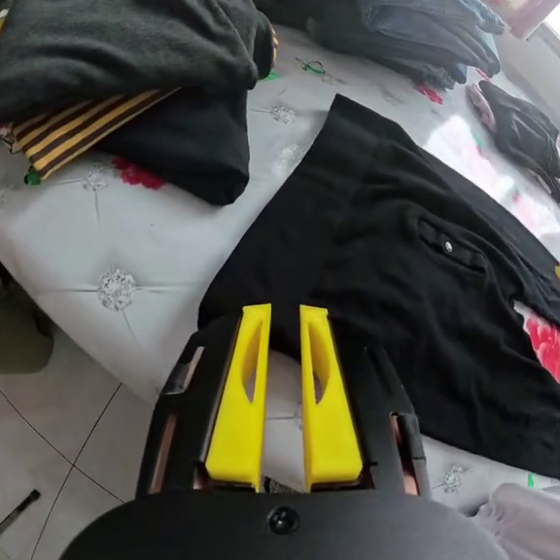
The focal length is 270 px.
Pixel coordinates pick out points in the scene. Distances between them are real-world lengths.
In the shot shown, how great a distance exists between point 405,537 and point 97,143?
0.33 m

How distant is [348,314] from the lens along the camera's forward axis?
8.99 inches

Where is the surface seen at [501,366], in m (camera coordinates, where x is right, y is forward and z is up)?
(0.272, 0.256, -0.099)

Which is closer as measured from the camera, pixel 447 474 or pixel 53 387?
pixel 447 474

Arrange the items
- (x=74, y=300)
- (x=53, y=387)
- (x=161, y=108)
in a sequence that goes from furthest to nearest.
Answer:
1. (x=53, y=387)
2. (x=161, y=108)
3. (x=74, y=300)

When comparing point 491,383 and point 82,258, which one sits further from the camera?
point 491,383

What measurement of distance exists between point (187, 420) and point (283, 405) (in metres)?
0.15

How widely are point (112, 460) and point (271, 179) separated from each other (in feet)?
3.55

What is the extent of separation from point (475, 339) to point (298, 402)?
0.21 m

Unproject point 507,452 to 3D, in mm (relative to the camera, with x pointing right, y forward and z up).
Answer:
(297, 229, -216)

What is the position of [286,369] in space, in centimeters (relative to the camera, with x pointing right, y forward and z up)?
(0.5, 21.0, -7.1)

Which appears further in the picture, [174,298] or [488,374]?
[488,374]

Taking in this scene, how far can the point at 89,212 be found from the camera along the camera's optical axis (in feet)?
0.69

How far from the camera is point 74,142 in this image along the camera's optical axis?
187 mm

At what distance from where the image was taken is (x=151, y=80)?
0.18 meters

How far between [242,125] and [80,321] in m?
0.25

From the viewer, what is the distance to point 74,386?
2.631ft

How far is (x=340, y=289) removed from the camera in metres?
0.23

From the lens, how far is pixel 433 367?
0.23m

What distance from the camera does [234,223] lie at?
0.795 ft

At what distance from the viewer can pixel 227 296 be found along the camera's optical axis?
209 mm

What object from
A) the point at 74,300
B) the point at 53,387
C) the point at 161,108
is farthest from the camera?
the point at 53,387

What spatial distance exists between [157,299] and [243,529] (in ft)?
0.62
